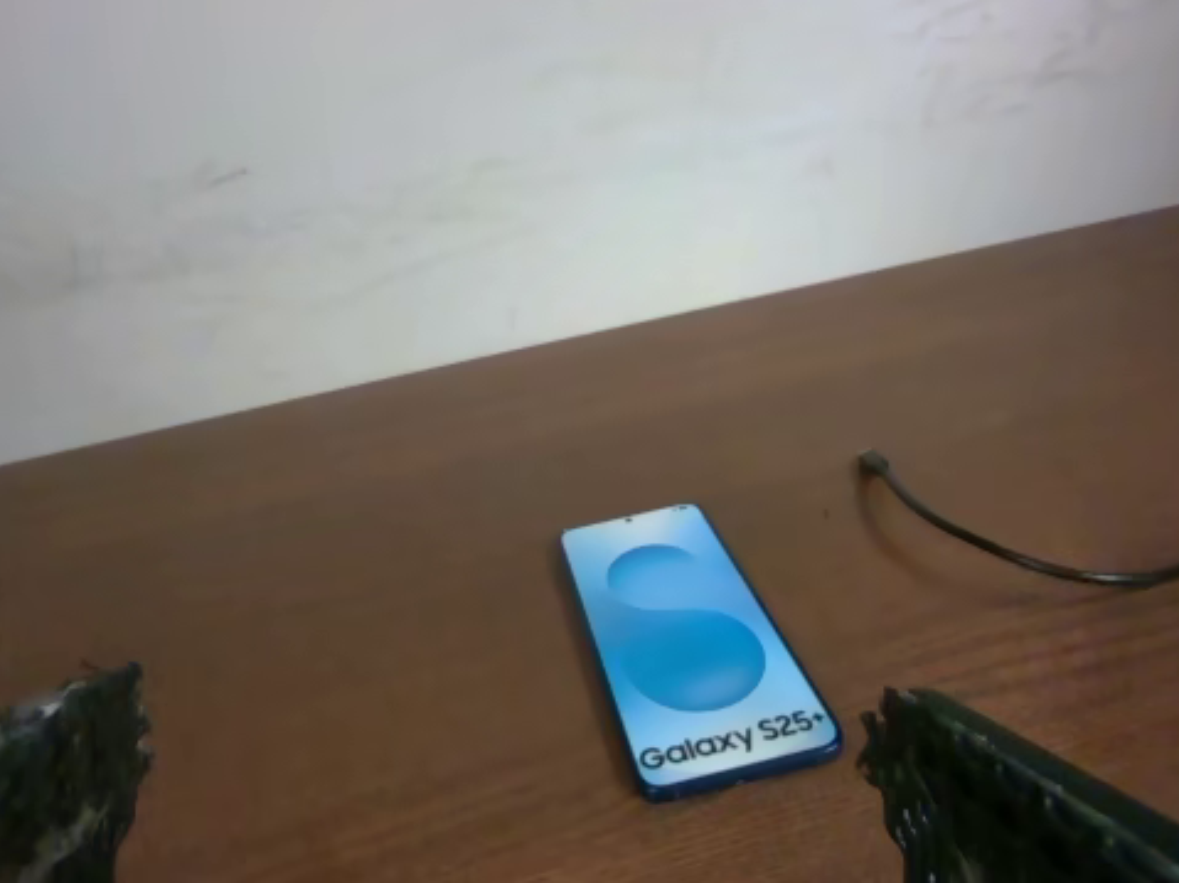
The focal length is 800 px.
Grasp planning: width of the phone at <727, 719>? 7.5 cm.
